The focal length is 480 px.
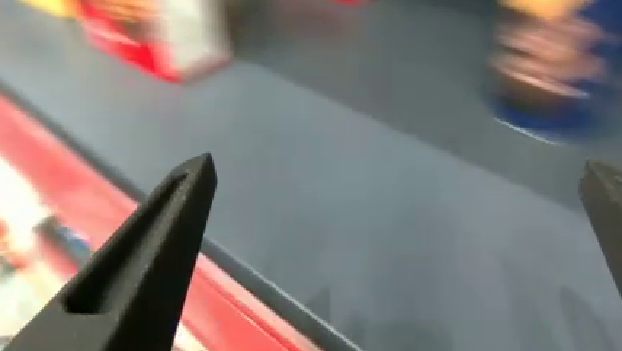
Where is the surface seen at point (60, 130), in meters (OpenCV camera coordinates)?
(-0.165, -0.030, 0.338)

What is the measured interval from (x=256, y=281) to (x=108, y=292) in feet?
0.461

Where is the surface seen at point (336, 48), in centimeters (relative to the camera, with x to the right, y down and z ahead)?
(2.2, -9.8, 37.2)

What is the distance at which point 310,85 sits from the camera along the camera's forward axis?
33.9 centimetres

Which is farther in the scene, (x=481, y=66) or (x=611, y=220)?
(x=481, y=66)

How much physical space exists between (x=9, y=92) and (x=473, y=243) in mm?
351

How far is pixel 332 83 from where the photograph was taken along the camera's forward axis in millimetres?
336

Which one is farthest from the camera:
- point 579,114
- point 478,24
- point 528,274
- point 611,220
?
point 478,24

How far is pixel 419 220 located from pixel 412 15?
0.767ft

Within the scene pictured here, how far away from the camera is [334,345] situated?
0.647ft

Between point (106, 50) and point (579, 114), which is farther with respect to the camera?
point (106, 50)

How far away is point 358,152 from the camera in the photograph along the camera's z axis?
0.906ft

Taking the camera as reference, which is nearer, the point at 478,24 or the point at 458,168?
the point at 458,168

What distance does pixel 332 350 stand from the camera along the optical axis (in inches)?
7.78

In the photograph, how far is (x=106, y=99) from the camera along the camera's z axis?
1.170ft

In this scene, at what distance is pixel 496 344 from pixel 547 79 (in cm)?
15.9

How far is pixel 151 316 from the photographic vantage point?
89mm

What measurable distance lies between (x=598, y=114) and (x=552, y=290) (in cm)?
13.0

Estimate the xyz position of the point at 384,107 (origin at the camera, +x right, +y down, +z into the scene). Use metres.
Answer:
(0.049, -0.044, 0.306)

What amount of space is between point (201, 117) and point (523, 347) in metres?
0.239

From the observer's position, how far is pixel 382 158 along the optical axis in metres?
0.268

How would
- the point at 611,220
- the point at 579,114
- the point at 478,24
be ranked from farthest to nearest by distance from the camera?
the point at 478,24 > the point at 579,114 > the point at 611,220

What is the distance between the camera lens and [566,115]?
0.261 meters
